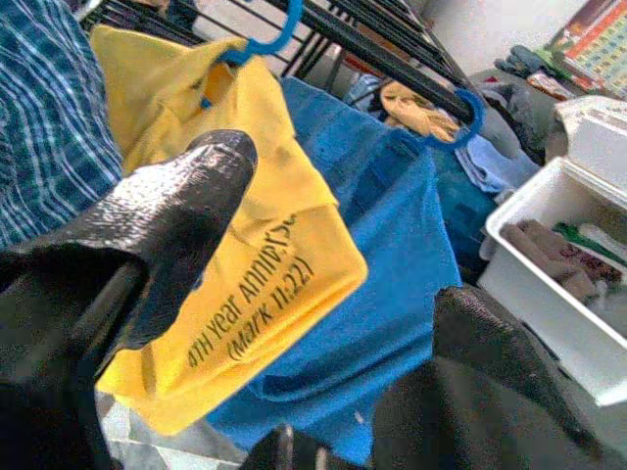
**Do you see a yellow shirt anywhere? Reply YES or NO.**
YES

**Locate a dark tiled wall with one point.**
This image doesn't seem to have a dark tiled wall in it.

**distance camera point [294, 326]
Tell me briefly.**
Looks like 0.299 m.

